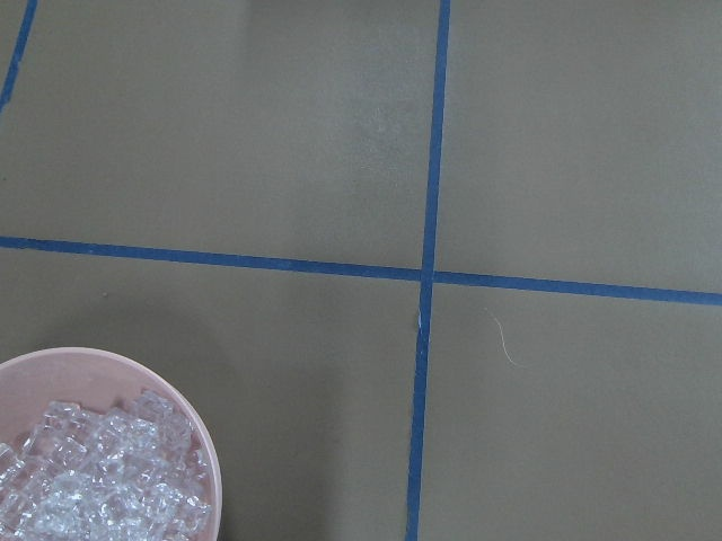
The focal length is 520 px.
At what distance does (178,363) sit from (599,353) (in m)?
0.345

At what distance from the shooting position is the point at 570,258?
17.54 inches

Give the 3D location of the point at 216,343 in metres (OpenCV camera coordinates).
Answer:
(-0.121, 0.062, 0.433)

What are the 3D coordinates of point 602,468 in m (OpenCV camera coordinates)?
(0.188, 0.156, 0.407)

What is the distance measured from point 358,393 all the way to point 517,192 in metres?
0.223

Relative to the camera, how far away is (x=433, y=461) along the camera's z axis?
0.410m

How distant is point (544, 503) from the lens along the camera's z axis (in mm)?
402

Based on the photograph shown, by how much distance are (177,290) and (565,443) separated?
0.341 meters

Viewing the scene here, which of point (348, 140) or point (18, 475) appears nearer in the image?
point (18, 475)

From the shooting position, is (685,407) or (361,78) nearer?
(685,407)

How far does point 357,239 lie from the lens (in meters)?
0.452

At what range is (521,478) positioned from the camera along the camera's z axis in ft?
1.333

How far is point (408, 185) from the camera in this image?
1.518 ft

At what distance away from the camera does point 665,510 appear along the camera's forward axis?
0.400 m

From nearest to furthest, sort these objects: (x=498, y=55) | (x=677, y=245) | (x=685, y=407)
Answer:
(x=685, y=407), (x=677, y=245), (x=498, y=55)

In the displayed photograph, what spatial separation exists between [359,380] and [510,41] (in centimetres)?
34.6

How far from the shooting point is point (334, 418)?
418mm

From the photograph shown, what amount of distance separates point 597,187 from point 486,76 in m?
0.144

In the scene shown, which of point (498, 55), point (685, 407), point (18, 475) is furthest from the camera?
point (498, 55)

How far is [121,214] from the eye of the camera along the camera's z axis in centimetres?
46.0

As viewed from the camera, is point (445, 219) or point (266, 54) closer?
point (445, 219)

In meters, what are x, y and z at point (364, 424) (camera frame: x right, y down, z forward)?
(0.002, 0.124, 0.417)

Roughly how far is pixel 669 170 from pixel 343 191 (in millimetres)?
290
